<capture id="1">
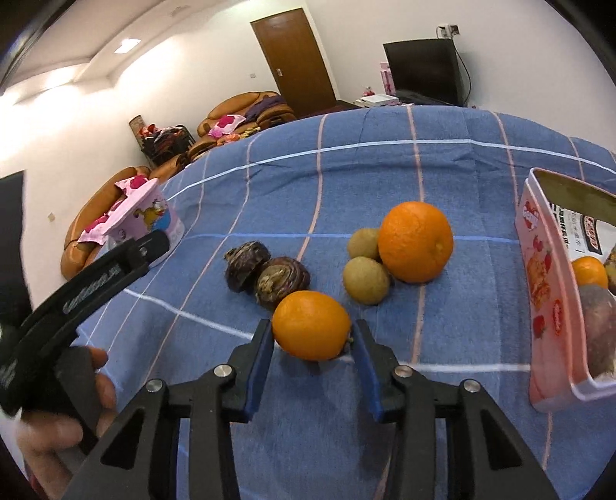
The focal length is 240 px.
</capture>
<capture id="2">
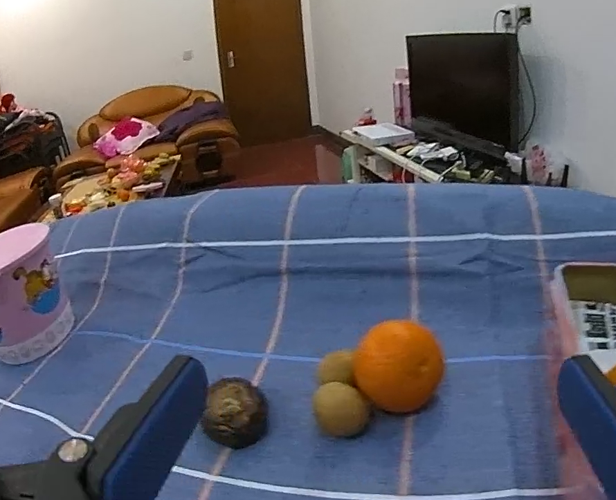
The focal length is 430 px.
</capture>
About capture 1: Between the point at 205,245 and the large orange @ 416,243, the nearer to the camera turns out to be the large orange @ 416,243.
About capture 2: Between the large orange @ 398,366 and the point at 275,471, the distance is 78 mm.
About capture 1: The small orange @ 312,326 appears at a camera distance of 102 mm.
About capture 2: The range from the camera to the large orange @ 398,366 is 188 mm.
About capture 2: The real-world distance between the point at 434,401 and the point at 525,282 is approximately 107 mm.
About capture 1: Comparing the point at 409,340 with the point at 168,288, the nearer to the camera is the point at 409,340.
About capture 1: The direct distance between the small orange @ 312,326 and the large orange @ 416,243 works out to 65 mm.
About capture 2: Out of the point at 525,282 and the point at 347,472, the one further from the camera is the point at 525,282.
